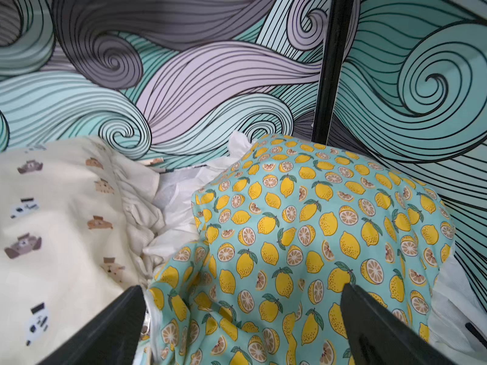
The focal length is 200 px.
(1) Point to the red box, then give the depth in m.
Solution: Not in this picture.
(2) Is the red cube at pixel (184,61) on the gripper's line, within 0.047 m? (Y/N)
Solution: Not found.
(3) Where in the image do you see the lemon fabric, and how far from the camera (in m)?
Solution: (320,236), 0.22 m
